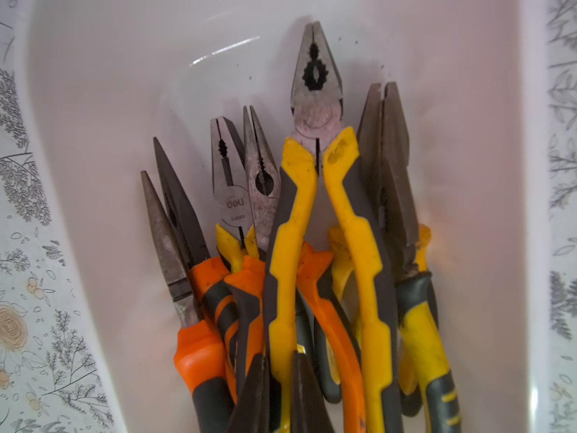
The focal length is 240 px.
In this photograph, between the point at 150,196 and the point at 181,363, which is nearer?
the point at 181,363

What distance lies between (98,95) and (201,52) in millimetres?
53

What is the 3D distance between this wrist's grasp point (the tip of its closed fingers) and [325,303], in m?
0.03

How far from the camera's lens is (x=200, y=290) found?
12.2 cm

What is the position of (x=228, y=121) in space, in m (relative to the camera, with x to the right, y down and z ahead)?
(-0.032, -0.047, 0.131)

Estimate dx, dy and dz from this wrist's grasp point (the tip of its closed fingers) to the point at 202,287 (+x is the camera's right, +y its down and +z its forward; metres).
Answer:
(-0.044, -0.020, 0.028)

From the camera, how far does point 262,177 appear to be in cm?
11.4

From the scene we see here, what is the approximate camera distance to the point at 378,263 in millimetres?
84

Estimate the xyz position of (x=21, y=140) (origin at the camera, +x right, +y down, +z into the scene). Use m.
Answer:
(-0.186, -0.050, 0.171)

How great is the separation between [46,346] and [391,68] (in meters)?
0.31

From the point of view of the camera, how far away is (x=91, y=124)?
107 mm

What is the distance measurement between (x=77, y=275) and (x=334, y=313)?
0.11 metres

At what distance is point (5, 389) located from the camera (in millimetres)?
217

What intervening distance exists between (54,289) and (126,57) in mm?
177

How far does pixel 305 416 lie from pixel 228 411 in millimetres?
59

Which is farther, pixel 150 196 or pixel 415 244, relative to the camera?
pixel 150 196

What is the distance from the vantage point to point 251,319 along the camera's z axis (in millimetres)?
101

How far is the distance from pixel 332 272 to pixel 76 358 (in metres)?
0.22

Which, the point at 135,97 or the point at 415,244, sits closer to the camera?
the point at 415,244

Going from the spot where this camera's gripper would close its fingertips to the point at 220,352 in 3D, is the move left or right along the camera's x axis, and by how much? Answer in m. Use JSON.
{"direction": "left", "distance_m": 0.031}

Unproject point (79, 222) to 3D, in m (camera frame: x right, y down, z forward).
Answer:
(-0.087, 0.003, 0.101)

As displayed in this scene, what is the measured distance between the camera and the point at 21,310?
197 millimetres

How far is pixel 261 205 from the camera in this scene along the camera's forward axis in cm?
11.3

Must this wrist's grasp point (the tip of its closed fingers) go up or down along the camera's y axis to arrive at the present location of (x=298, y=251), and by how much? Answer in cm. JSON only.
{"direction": "up", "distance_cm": 4.1}

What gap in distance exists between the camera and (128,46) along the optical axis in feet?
0.37
